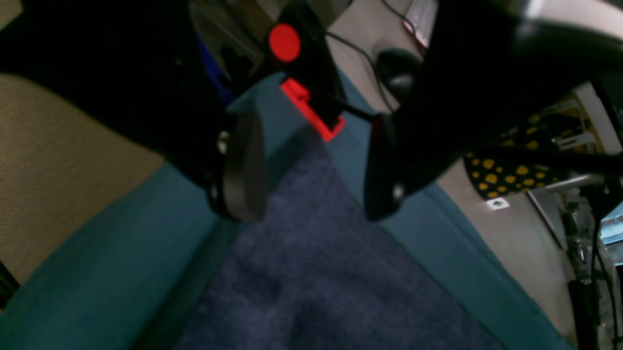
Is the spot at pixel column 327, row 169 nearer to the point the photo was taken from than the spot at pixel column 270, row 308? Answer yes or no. No.
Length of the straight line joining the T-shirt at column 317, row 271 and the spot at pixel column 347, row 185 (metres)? 0.077 metres.
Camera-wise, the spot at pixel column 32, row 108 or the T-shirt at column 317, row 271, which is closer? The T-shirt at column 317, row 271.
